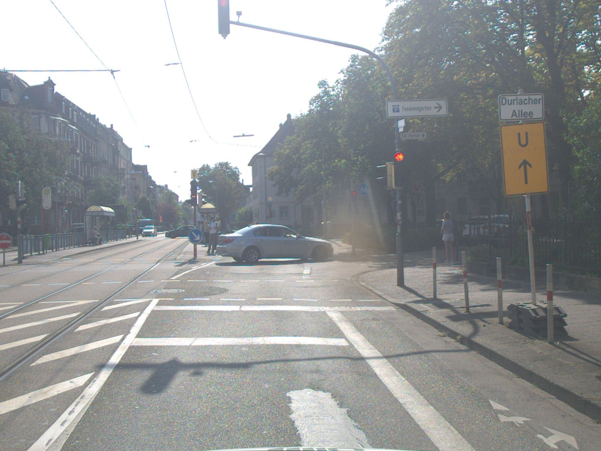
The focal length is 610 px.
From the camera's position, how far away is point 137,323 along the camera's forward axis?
9.40m

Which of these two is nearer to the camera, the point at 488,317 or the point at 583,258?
the point at 488,317

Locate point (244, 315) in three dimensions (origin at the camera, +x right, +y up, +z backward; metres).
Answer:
(-0.95, -1.45, -10.24)

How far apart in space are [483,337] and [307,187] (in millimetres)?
57130

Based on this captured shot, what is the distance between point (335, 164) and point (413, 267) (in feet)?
56.3

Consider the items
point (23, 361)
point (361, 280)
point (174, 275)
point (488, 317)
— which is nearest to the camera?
point (23, 361)

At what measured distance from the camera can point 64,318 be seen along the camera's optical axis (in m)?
9.98

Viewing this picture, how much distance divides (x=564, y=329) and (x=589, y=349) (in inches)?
35.6

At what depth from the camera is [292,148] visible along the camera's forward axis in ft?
238

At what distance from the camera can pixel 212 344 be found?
7809 millimetres

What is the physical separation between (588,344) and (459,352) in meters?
1.48

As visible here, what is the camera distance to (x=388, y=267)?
2110 centimetres

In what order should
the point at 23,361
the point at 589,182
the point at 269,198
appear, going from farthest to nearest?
the point at 269,198 → the point at 589,182 → the point at 23,361

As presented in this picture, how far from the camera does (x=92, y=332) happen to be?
8529mm

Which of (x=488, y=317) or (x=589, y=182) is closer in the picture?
(x=488, y=317)

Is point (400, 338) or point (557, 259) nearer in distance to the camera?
point (400, 338)

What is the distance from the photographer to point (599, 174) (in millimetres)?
11418

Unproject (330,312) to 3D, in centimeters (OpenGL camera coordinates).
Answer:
(53, -147, -1078)

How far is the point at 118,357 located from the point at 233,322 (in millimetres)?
2950

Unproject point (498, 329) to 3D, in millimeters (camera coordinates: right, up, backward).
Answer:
(2689, -1339, -8333)

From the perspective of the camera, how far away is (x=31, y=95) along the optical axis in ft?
252

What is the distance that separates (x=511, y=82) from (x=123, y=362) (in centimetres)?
1951

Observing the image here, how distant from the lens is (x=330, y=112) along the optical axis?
112 ft
